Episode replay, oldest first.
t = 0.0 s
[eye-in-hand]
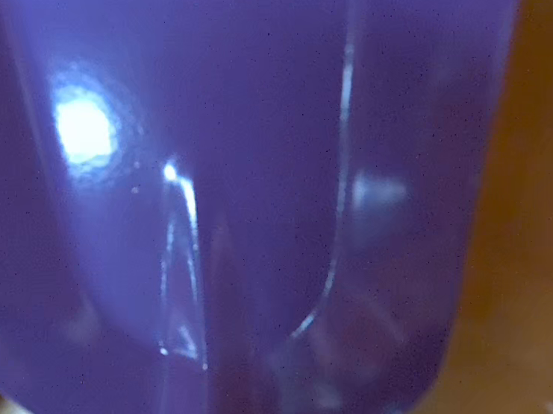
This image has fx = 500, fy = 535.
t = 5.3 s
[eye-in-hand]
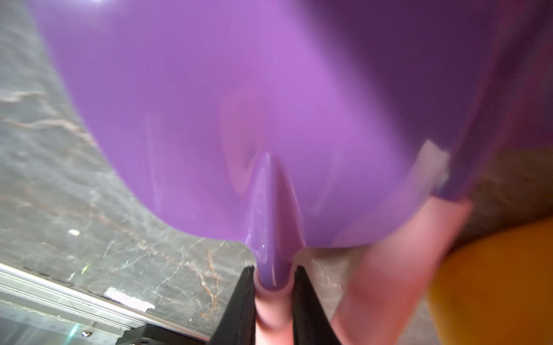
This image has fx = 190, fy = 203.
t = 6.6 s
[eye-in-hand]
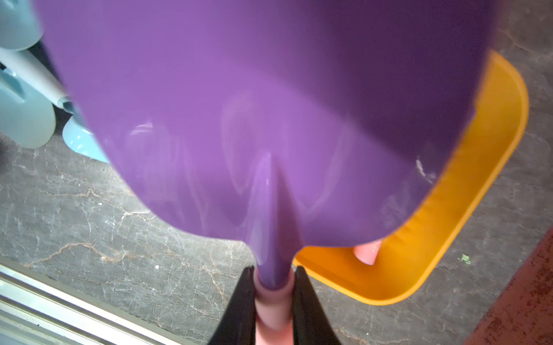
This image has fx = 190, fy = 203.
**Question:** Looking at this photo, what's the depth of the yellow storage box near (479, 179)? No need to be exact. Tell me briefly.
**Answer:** Close to 191 mm.

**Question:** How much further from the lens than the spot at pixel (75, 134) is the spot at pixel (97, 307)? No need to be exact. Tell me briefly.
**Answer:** Looks like 58 mm.

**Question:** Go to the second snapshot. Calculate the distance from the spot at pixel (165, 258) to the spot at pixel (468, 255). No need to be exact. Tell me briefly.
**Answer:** About 148 mm apart.

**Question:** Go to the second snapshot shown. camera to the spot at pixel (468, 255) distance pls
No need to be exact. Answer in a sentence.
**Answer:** The depth is 80 mm.

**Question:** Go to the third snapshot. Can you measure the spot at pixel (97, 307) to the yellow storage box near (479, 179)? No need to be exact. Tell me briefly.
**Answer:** Around 474 mm.

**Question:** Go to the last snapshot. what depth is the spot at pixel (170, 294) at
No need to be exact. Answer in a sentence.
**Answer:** It's roughly 262 mm from the lens.

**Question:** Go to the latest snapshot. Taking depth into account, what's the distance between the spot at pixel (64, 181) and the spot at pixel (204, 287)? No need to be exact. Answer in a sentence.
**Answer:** My estimate is 211 mm.

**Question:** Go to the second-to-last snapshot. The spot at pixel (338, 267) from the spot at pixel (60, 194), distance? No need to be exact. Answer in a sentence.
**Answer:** That's roughly 137 mm.

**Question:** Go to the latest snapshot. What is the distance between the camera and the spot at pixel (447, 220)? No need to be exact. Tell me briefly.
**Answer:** Looks like 200 mm.

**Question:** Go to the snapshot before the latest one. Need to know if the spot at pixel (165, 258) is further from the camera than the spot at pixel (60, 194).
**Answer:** yes

